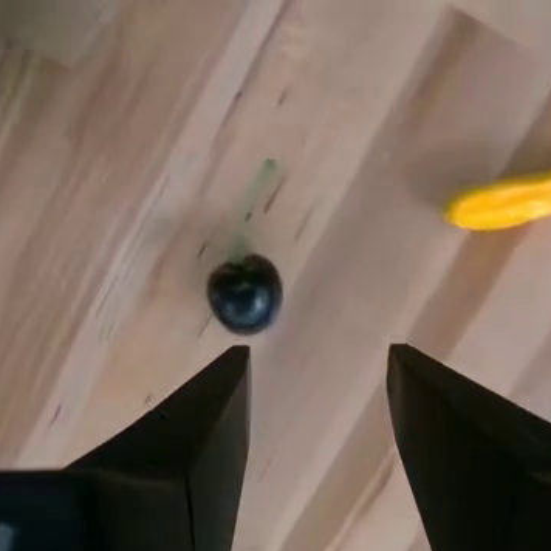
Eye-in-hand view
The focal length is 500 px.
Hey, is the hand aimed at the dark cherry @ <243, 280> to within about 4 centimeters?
yes
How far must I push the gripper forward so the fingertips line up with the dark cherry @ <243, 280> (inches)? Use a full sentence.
In the pointing direction, the distance still to close between the jaws and the dark cherry @ <243, 280> is 1.8 inches.
